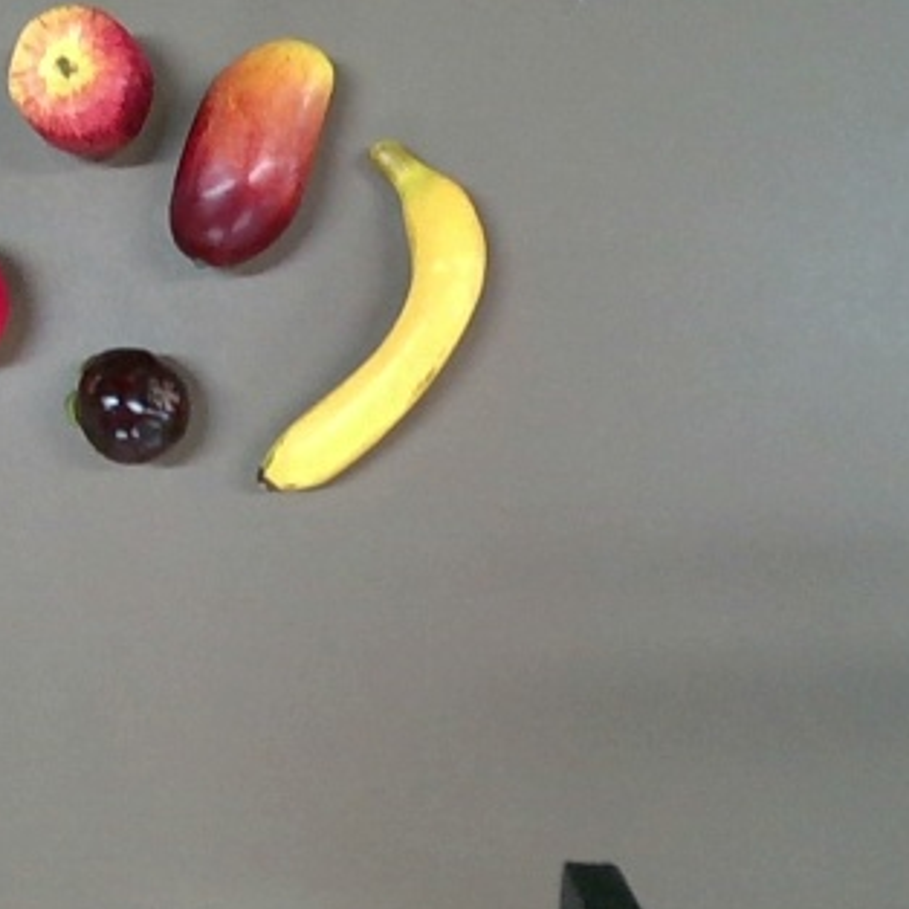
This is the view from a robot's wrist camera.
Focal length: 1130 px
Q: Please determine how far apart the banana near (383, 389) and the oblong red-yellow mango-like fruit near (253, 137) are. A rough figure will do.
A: 5in.
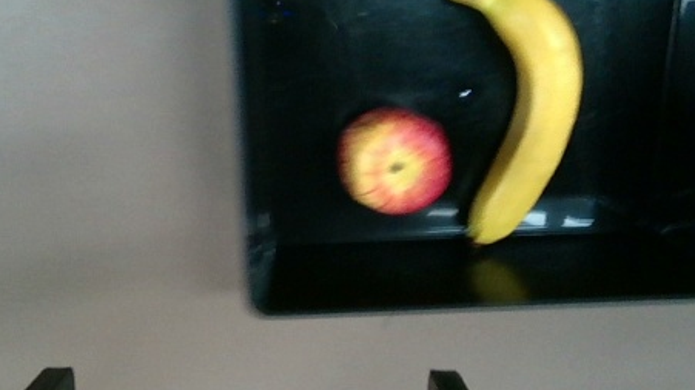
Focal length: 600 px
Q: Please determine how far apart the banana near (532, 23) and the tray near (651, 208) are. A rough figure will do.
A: 7in.
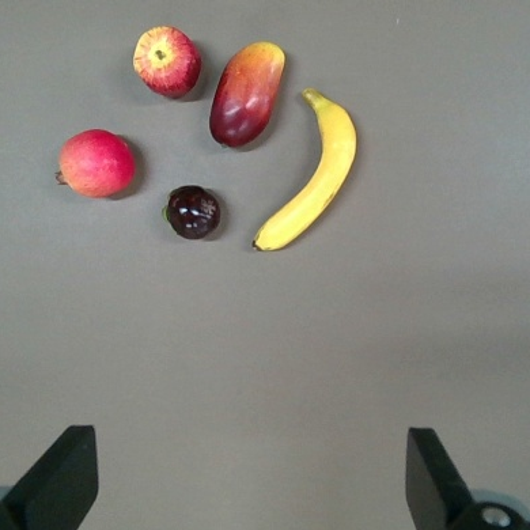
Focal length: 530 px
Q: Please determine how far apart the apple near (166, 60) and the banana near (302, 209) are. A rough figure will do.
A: 8in.
